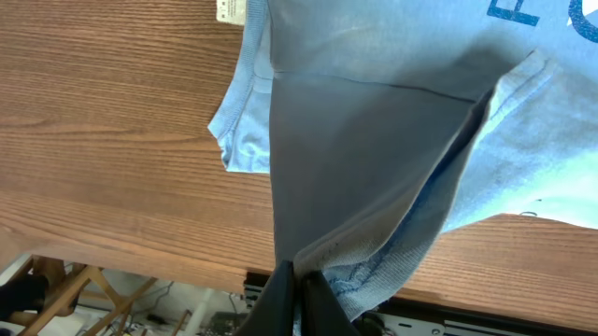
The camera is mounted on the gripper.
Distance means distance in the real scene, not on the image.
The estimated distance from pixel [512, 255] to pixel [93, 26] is 450 mm.
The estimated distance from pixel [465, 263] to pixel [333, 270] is 283 mm.
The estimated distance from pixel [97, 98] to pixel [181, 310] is 2335 mm.
